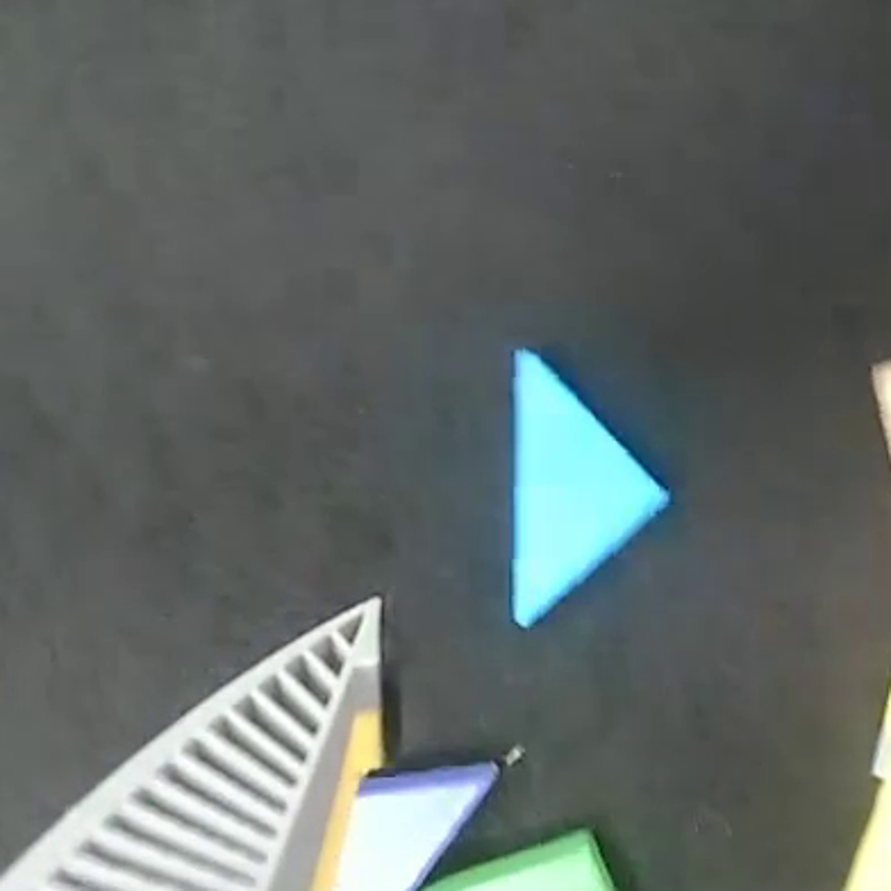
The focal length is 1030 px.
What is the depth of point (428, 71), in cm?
17.9
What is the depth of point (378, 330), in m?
0.184
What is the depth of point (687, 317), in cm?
17.6
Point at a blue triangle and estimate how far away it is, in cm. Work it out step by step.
Location: (576, 494)
Opposite edges: (512, 487), (667, 487)
Span in the image = 667 - 512 = 155 px
Physical span ≈ 2.6 cm
Distance = focal length × physical span / span in the image = 1030 × 2.6 / 155 = 17.3 cm
